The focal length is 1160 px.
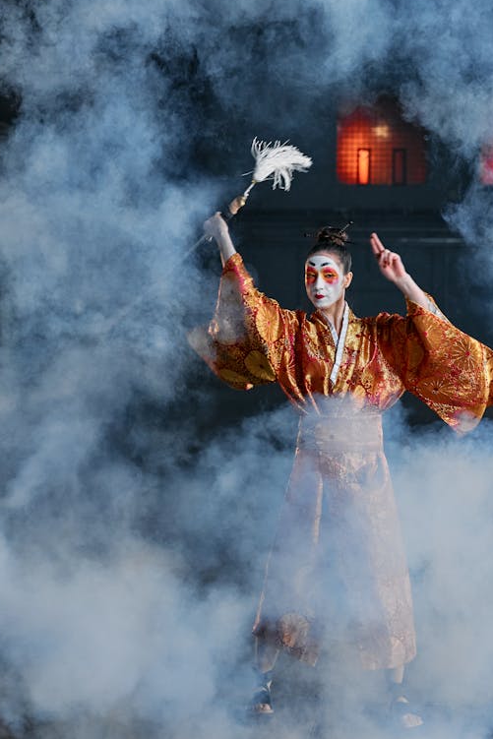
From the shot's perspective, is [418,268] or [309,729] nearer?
[309,729]

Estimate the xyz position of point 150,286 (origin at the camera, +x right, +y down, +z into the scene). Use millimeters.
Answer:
(-1107, -949, 13343)

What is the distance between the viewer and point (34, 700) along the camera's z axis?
12.3ft

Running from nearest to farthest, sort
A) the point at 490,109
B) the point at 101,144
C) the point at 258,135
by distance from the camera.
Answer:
the point at 101,144 < the point at 490,109 < the point at 258,135

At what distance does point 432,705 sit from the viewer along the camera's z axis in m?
3.68

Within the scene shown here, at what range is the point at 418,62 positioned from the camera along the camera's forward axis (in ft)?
63.1

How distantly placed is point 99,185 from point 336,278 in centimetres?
793

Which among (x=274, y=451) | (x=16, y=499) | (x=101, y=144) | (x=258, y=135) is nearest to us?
(x=16, y=499)

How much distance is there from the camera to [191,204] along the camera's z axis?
1787 centimetres

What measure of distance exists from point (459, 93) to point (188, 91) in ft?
14.7

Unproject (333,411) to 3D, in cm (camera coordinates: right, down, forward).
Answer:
(26, 13, 352)

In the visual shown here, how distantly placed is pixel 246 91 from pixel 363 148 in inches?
161

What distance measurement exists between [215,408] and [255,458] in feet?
12.0

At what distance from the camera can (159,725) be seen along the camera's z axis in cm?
348

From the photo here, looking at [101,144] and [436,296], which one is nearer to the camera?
[101,144]

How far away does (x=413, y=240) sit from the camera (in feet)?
76.1

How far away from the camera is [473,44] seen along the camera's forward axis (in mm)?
18331

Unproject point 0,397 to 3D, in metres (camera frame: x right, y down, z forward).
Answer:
(-2.02, 0.22, 9.62)

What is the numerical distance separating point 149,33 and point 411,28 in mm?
7919

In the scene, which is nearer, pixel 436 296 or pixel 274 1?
pixel 274 1

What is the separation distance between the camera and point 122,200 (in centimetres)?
1178

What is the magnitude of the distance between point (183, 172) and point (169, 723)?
17503 mm

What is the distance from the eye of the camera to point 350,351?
3500 mm
